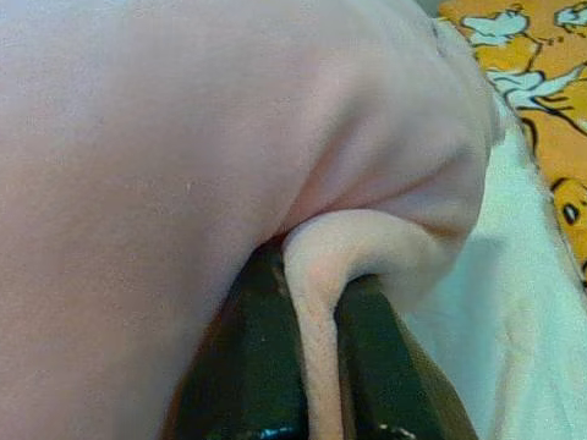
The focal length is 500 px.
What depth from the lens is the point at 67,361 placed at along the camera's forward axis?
0.198ft

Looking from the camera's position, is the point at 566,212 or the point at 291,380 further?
the point at 566,212

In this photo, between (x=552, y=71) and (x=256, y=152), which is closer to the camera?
(x=256, y=152)

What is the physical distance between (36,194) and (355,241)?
0.166 ft

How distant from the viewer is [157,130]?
0.224 ft

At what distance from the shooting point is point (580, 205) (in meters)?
0.401

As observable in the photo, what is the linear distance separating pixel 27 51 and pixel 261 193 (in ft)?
0.129

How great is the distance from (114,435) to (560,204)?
420 mm

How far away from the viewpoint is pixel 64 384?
0.196 feet

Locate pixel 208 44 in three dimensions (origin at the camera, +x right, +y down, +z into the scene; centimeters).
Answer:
(-1.3, -2.7, 7.7)

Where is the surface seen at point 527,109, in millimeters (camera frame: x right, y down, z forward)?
(256, -121, 562)

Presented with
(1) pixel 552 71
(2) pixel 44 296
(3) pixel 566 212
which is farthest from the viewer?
(1) pixel 552 71

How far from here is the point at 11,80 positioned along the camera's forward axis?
0.211 feet

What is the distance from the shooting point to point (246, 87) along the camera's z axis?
79mm

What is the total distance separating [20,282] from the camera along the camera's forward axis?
58 mm

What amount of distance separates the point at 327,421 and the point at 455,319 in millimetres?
281

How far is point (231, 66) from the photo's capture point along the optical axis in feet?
0.257

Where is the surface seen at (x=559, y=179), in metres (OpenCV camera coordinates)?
(0.227, -0.035, 0.439)

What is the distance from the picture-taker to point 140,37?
0.073 metres

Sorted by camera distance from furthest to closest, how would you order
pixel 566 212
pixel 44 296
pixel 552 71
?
pixel 552 71 > pixel 566 212 > pixel 44 296

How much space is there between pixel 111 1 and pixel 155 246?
0.041m

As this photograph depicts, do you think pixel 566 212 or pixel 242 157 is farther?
pixel 566 212

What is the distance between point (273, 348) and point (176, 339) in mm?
17
